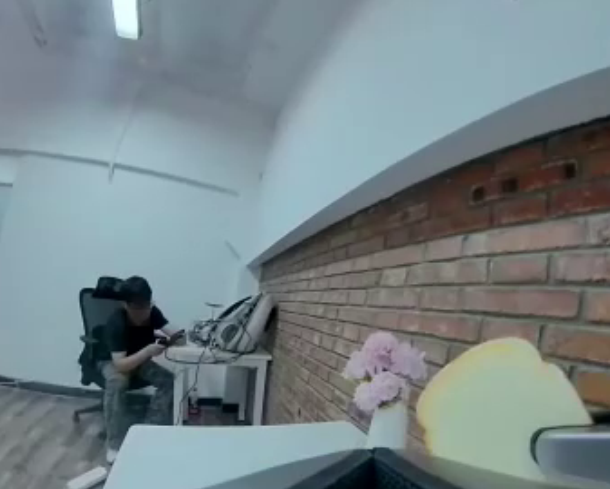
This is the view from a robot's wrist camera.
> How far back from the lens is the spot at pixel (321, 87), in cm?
160.0
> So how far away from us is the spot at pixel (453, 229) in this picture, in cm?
57.3
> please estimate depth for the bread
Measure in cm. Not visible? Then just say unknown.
11.9
